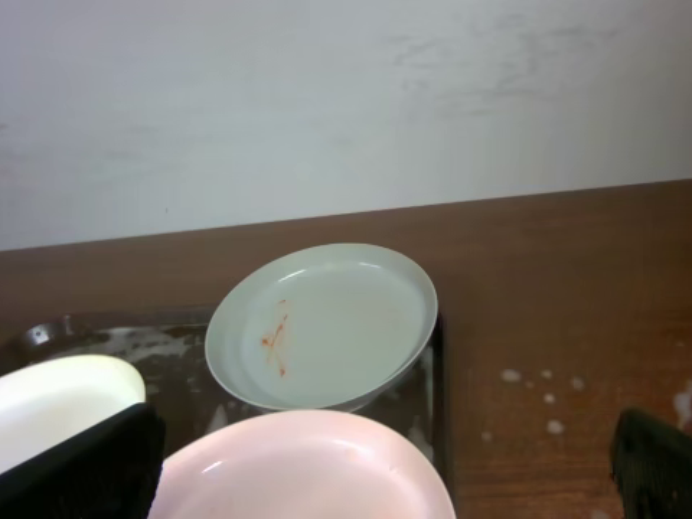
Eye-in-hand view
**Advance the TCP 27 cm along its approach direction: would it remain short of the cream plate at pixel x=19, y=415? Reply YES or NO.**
NO.

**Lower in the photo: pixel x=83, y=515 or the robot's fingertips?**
Pixel x=83, y=515.

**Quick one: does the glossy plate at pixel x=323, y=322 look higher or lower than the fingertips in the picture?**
Higher.

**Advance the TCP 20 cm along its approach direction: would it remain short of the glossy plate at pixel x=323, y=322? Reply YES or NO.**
YES.

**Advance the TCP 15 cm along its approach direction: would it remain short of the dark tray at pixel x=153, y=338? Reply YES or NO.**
YES.

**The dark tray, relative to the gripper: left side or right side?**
left

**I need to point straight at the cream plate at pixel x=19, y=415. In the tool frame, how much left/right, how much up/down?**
28.7 cm left; 19.1 cm down.

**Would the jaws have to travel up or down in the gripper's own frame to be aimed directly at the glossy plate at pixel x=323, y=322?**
Down.

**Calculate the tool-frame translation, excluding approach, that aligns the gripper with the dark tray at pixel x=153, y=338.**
21.7 cm left; 17.6 cm down.

